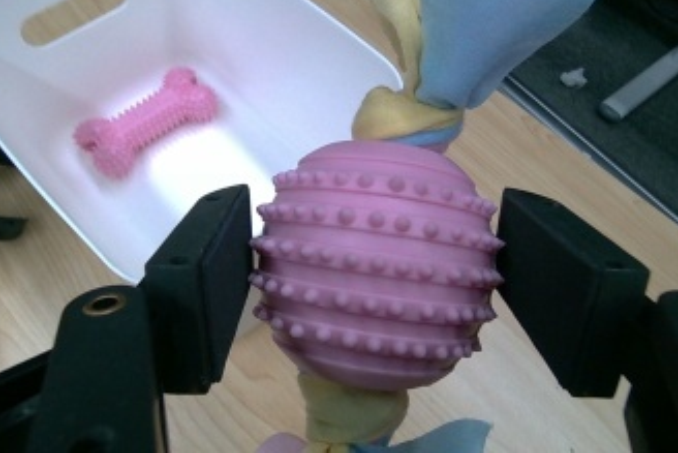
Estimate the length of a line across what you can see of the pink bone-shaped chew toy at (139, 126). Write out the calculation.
True size ≈ 11.0 cm
Edges: (91, 159), (202, 83)
Apparent size = √((202 − 91)² + (159 − 83)²) = 135 px
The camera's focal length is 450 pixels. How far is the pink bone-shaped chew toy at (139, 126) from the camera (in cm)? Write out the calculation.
Distance = focal length × true size / apparent size = 450 × 11.0 / 135 = 36.7 cm
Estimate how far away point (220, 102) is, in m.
0.414
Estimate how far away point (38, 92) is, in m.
0.344
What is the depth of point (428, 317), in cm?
7.2
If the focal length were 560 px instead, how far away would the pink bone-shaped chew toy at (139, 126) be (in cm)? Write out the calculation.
Distance = focal length × true size / apparent size = 560 × 11.0 / 135 = 45.6 cm
